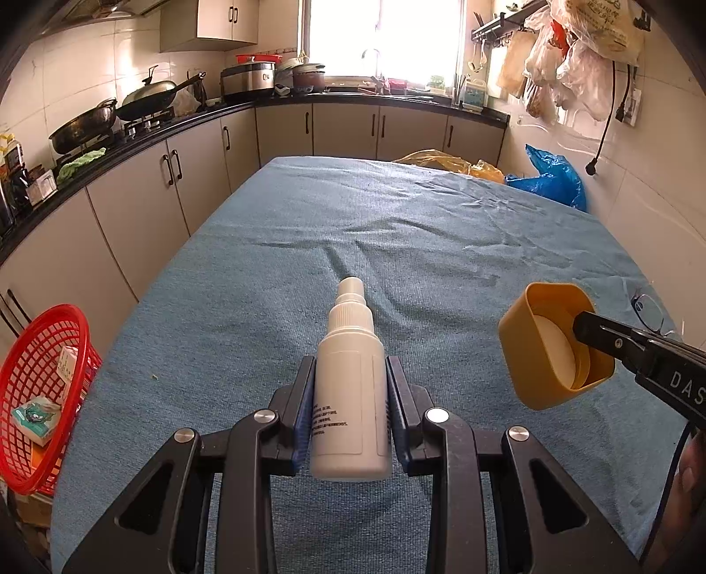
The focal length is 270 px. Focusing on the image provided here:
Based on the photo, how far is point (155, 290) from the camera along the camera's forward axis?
0.616 feet

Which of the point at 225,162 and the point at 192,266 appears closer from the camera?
the point at 192,266

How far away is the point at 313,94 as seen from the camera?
3.924 feet

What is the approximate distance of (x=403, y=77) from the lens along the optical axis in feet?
4.707

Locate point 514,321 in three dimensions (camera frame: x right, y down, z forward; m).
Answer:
(0.081, 0.014, 0.117)

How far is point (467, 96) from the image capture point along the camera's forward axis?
1323 millimetres

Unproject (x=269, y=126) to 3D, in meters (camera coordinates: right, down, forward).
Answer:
(-0.477, -0.972, 1.312)

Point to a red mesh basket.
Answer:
(38, 389)

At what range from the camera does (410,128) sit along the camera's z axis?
123.1 cm

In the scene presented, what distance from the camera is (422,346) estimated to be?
16.8 cm

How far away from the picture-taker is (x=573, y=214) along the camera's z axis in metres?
0.387

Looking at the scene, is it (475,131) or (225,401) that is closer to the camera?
(225,401)

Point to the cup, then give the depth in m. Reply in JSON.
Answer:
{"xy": [554, 345], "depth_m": 0.123}

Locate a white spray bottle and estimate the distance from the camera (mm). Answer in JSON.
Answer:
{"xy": [350, 389], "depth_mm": 91}

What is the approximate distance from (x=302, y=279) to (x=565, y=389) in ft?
0.613

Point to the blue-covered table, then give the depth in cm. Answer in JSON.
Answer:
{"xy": [397, 247], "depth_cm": 24.5}

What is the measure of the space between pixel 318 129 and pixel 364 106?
28.8 centimetres

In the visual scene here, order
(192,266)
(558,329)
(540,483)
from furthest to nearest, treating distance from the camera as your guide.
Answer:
(192,266), (558,329), (540,483)

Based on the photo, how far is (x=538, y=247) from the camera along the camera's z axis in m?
0.274

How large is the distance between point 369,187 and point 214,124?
3.602 ft

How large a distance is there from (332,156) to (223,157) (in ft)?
2.046
